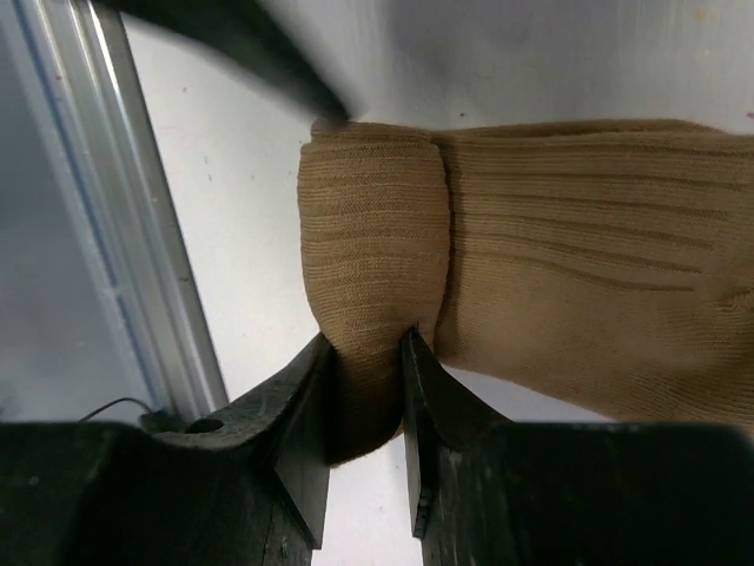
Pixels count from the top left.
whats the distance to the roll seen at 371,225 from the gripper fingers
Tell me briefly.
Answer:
I'd put it at 1.7 inches.
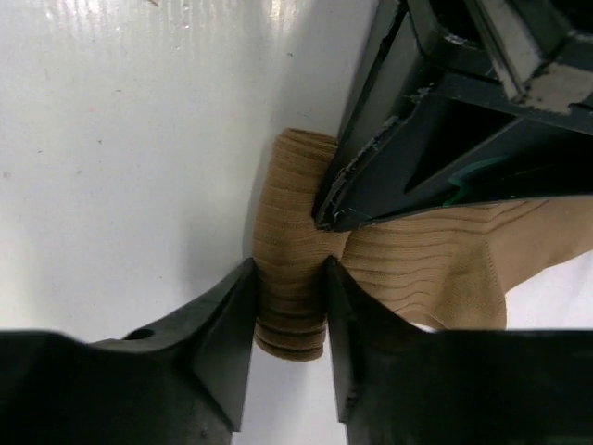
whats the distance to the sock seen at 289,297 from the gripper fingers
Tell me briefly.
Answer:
I'd put it at 0.6 inches.
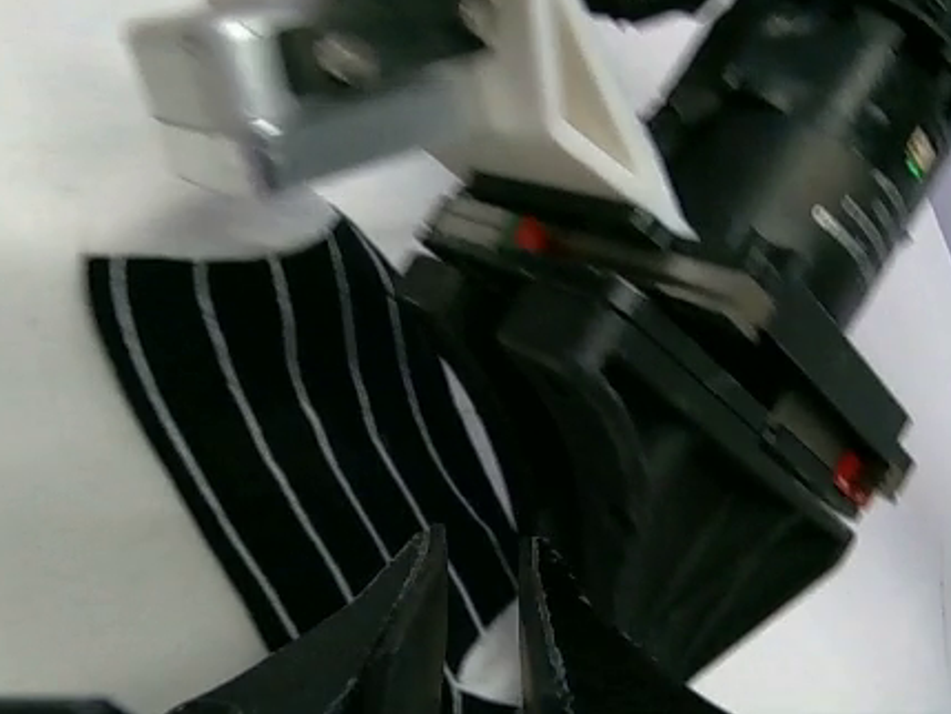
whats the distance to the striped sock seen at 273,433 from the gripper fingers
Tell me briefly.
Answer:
I'd put it at 3.1 inches.
